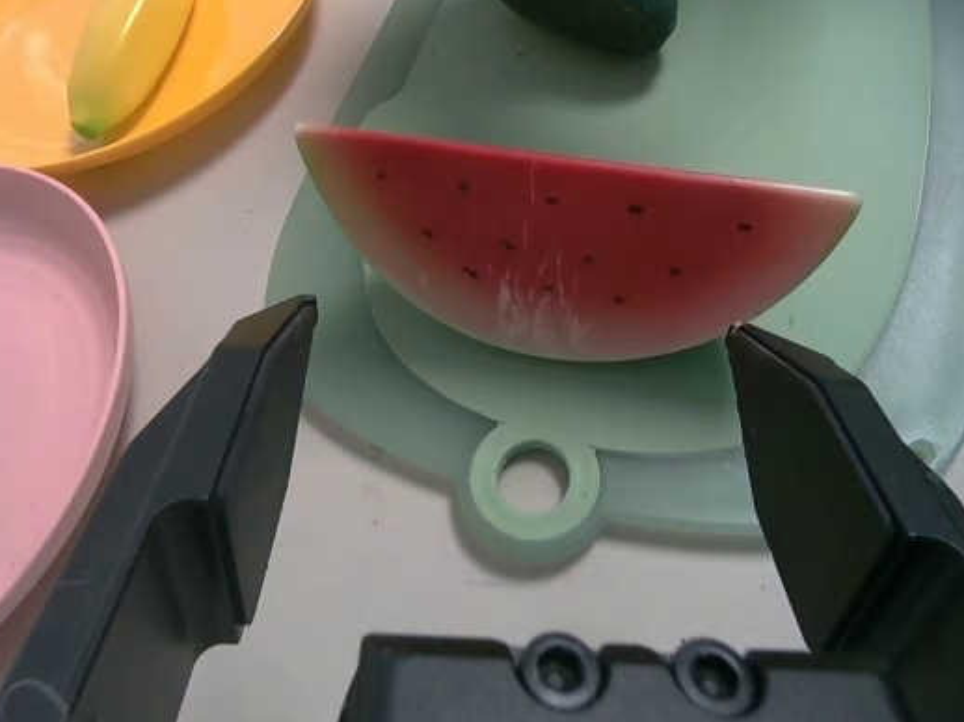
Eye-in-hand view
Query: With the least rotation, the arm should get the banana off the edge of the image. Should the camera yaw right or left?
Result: right
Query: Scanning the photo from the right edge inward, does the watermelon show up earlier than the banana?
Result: yes
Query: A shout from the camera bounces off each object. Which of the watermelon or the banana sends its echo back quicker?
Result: the watermelon
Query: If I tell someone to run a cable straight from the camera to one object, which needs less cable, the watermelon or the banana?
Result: the watermelon
